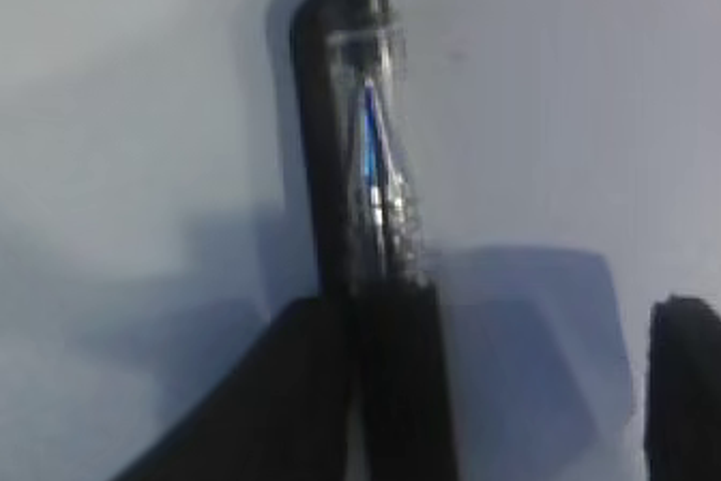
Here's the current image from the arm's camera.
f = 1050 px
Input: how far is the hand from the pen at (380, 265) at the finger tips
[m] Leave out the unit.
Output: 0.019
